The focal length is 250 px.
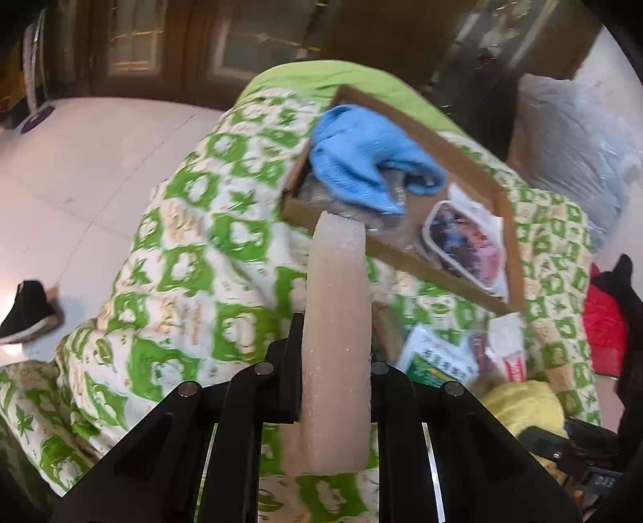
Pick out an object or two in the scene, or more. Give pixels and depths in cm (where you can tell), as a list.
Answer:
- cartoon pouch (466, 246): 21.2 cm
- cardboard box (402, 250): 19.0 cm
- blue towel (370, 157): 18.0 cm
- black shoe (28, 314)

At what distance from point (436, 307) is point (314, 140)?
7.30 inches

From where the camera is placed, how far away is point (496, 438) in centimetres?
4.2

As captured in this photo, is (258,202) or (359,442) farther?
(258,202)

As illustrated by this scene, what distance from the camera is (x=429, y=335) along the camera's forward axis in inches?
7.35

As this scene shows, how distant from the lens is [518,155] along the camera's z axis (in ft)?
1.598

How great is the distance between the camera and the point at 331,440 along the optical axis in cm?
6.1

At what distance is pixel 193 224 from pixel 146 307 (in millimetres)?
66

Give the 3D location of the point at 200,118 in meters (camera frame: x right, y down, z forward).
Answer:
(-0.548, -0.666, 0.909)

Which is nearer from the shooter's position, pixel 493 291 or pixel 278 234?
pixel 278 234

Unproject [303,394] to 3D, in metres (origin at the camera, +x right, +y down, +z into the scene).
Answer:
(-0.005, 0.042, 0.071)

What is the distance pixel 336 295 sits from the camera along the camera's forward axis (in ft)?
0.278

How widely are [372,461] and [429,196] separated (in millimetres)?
273

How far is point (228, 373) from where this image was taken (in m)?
0.123

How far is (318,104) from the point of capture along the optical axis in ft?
1.012

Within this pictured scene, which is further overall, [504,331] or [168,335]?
[504,331]

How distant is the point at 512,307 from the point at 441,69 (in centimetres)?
97.6

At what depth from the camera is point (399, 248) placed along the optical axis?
18.9 cm
